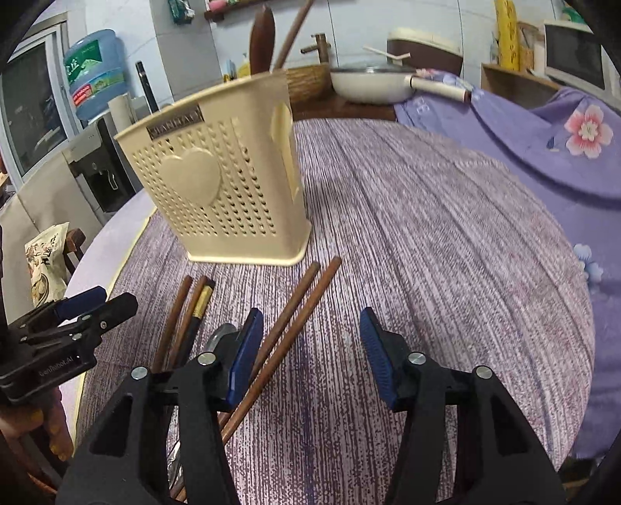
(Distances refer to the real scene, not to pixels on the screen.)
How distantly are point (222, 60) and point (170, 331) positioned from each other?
4.202 ft

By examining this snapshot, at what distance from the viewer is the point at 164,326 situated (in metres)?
0.184

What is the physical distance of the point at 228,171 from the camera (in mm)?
150

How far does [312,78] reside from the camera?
63.1cm

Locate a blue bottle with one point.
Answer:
(97,74)

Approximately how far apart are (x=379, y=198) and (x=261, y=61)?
0.644ft

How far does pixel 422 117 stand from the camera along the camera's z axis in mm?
549

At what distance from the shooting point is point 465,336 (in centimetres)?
13.7

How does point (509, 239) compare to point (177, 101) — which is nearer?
point (509, 239)

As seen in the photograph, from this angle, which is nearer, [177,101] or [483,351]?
[483,351]

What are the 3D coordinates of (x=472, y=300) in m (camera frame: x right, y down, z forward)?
(0.129, 0.039, 0.154)

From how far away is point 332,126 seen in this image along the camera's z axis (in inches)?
19.05

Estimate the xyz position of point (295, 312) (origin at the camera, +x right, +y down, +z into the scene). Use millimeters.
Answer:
(-11, 47, 178)

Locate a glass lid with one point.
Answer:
[371,68]

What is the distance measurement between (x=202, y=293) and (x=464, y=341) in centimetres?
21.6

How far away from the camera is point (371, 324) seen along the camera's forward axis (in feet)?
0.332

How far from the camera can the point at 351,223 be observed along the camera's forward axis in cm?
24.0

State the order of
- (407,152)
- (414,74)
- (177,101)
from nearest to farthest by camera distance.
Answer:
(407,152) < (414,74) < (177,101)

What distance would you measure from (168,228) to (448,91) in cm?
69.8
